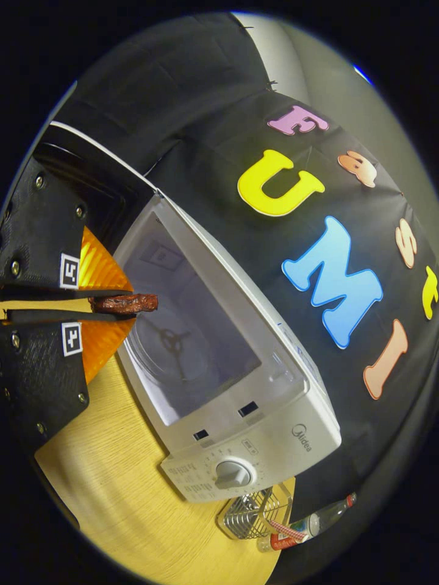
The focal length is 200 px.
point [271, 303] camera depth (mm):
592
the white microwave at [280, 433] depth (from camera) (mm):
116
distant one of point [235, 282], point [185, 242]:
point [185, 242]
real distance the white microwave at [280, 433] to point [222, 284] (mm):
137
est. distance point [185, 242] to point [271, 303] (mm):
455
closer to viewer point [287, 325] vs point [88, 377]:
point [88, 377]
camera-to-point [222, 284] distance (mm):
176
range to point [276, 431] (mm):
117
